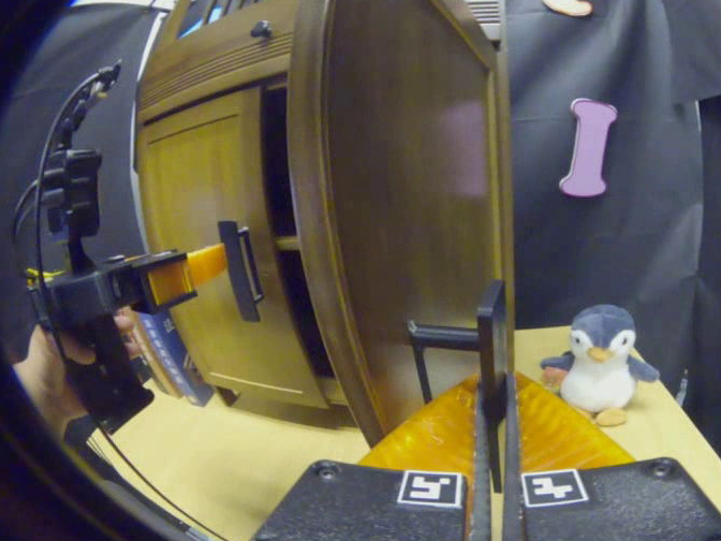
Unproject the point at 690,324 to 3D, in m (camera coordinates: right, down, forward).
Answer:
(0.878, 0.207, 0.609)

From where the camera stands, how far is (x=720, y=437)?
0.41 m

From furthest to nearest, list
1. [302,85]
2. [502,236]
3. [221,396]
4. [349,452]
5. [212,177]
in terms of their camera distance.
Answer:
[221,396], [349,452], [212,177], [502,236], [302,85]

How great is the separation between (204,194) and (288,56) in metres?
0.22

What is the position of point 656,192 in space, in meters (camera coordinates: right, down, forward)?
(0.762, -0.232, 0.631)

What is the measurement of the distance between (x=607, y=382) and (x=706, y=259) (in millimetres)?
538

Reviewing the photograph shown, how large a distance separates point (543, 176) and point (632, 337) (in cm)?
59.4

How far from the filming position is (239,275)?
416 millimetres

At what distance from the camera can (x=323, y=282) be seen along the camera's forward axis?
0.14m

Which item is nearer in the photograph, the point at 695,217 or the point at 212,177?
the point at 212,177

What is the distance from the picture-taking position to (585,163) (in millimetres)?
704

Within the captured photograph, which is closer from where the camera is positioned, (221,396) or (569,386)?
(569,386)

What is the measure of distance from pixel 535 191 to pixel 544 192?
0.078ft

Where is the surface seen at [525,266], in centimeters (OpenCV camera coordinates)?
(45.4, -0.8, 87.2)

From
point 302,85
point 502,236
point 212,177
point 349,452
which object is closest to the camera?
point 302,85

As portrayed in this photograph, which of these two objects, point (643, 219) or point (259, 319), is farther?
point (643, 219)

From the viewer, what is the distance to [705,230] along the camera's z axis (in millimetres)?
503

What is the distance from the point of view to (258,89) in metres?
0.35

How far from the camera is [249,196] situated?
393 millimetres

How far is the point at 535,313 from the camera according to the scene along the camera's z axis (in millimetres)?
907

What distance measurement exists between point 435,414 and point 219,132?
1.376 ft

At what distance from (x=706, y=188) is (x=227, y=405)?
1.23 meters

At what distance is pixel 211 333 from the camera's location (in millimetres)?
521
